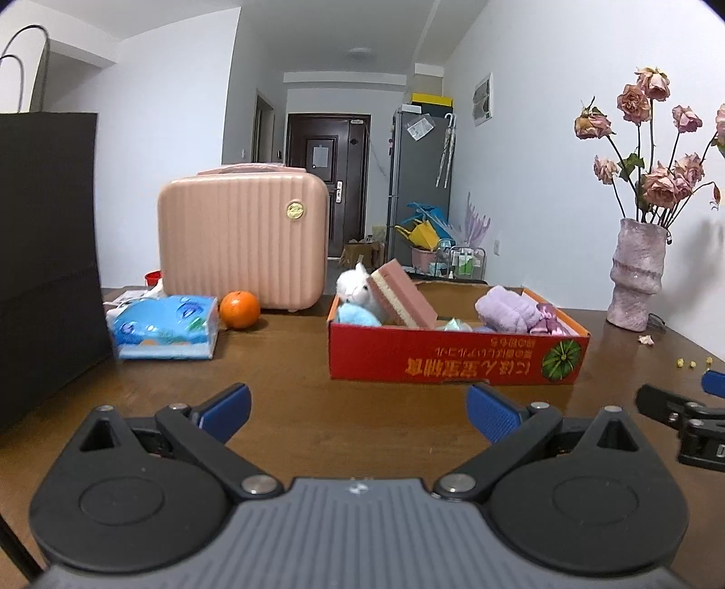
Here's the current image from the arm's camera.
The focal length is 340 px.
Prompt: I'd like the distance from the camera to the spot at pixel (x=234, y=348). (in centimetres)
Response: 44.1

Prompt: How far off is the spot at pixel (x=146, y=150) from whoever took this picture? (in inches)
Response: 92.7

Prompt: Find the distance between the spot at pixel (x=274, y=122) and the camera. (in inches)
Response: 148.8

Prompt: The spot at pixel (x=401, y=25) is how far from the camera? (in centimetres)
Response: 241.8

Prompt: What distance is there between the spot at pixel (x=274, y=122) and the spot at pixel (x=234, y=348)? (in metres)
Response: 4.190

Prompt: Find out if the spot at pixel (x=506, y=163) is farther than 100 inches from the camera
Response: No.

